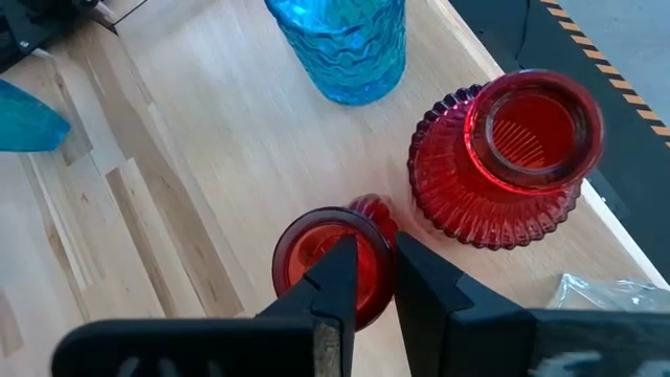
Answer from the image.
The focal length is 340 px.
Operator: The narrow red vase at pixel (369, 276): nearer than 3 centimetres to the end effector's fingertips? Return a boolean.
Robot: true
